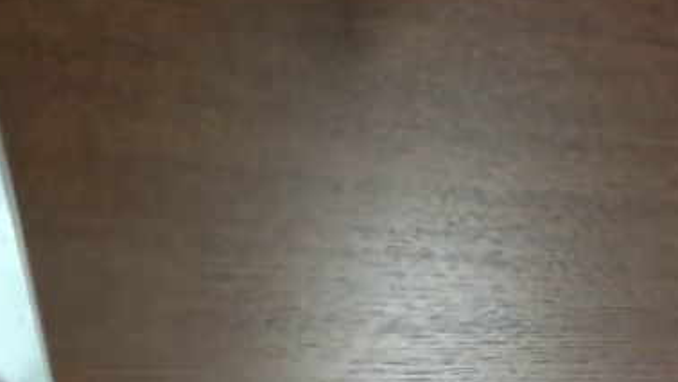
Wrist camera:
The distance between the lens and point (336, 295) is 6.0 in.
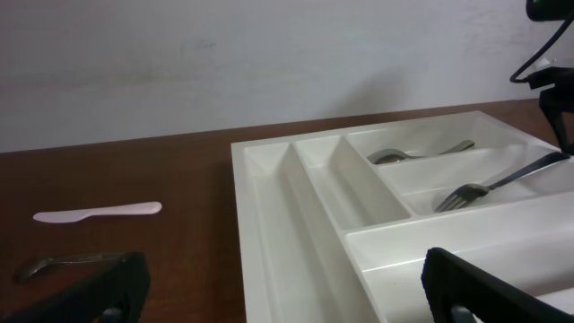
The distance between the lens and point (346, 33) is 22.2 in.
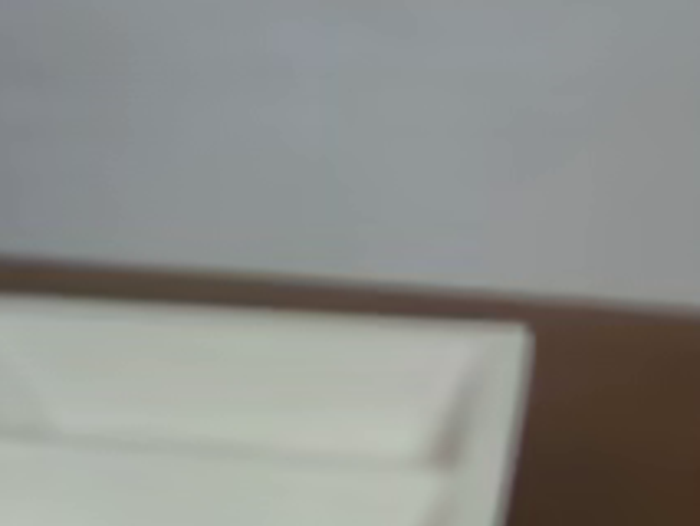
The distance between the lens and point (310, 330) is 18.8 in.
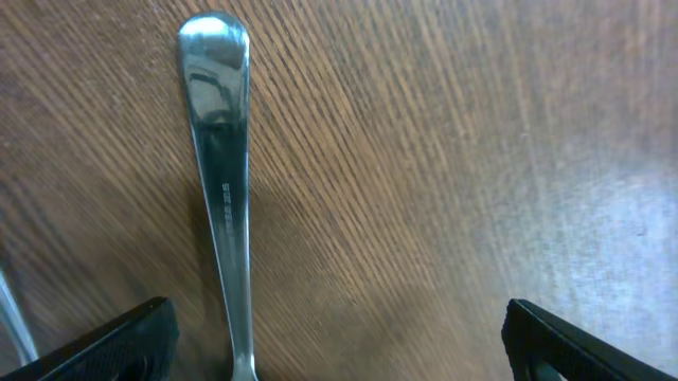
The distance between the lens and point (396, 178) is 4.5 in.
